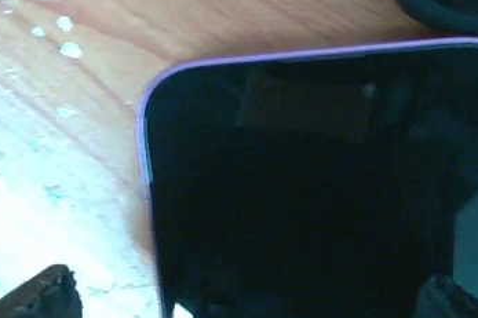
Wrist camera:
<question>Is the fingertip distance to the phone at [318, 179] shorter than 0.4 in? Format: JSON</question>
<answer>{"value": false}</answer>
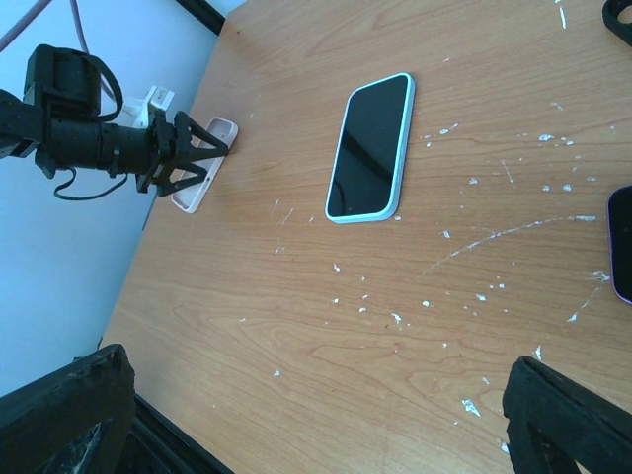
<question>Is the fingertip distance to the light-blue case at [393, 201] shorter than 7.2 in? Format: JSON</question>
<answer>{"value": false}</answer>
